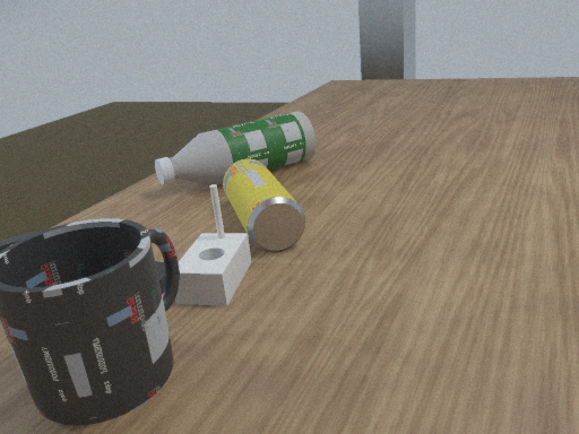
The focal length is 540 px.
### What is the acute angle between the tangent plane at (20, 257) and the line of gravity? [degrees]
0 deg

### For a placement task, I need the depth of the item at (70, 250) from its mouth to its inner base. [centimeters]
8.8 cm

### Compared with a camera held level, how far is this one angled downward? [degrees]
23 deg

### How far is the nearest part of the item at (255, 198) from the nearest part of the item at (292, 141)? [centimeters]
5.2 cm

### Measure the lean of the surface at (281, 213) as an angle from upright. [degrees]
0 deg

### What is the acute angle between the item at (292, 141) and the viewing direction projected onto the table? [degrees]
61 deg

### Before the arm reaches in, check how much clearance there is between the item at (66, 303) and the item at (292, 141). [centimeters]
25.3 cm

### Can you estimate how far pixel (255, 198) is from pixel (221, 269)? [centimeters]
9.3 cm

